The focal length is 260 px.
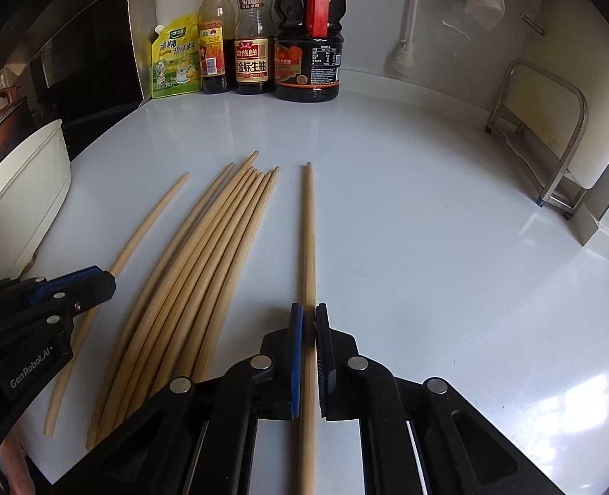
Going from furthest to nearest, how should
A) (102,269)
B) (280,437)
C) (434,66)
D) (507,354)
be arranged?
(434,66) → (102,269) → (507,354) → (280,437)

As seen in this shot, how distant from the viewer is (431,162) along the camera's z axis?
0.783 ft

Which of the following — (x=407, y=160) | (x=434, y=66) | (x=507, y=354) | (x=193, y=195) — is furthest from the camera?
(x=434, y=66)

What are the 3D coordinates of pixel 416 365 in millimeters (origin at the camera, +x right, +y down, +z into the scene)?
(58, 61, 112)

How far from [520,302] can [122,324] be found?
269mm

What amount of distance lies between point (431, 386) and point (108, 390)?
5.95 inches

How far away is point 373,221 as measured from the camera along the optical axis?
0.577ft

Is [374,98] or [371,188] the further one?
[374,98]

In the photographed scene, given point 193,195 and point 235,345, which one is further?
point 193,195

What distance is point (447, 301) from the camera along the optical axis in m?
0.14

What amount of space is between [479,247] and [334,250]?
119mm

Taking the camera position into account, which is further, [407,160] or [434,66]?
[434,66]

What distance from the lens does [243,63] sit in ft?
1.01

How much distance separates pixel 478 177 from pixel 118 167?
0.41 metres

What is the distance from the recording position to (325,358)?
0.08 meters

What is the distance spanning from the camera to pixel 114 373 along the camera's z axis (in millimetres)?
96

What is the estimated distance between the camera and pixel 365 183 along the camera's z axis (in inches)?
8.01

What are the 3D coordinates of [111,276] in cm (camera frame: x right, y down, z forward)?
(-12.3, 1.7, 12.7)

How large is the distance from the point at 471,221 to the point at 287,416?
204mm

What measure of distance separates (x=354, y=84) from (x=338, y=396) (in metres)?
0.45

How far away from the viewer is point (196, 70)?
0.36m

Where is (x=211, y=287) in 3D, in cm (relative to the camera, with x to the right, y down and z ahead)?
(-5.1, 2.2, 13.3)

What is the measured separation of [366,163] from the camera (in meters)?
0.22
